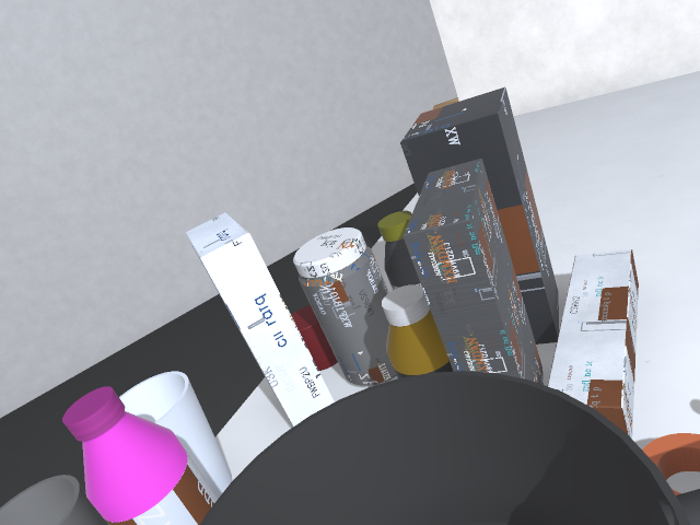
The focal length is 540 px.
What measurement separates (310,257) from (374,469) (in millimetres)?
188

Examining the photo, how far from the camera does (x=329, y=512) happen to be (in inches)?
11.98

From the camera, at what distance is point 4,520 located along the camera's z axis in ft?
1.10

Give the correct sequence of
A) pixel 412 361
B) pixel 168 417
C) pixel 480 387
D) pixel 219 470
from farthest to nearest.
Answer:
pixel 219 470 → pixel 168 417 → pixel 412 361 → pixel 480 387

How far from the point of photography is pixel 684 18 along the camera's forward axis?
864 millimetres

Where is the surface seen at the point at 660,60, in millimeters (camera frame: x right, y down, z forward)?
(523, -340, 909)

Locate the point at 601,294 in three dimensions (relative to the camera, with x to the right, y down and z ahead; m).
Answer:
(0.194, 0.025, 0.417)

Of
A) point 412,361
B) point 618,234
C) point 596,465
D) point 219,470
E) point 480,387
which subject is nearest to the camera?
point 596,465

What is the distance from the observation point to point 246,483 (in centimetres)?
27.0

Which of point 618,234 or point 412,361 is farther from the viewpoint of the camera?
point 618,234

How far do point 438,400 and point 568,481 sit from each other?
0.239ft

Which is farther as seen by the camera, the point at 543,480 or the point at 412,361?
the point at 412,361

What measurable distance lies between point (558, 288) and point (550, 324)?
3.33 inches

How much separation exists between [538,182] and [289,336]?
0.48 meters

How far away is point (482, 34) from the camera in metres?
1.01

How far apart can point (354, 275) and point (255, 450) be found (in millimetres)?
178

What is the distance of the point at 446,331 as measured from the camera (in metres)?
0.31

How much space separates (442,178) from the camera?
0.34 m

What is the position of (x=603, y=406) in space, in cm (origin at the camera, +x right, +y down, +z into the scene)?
(15.2, 8.6, 32.4)

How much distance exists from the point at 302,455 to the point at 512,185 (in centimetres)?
23.4

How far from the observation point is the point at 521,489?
29.5cm

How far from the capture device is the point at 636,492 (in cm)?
21.4
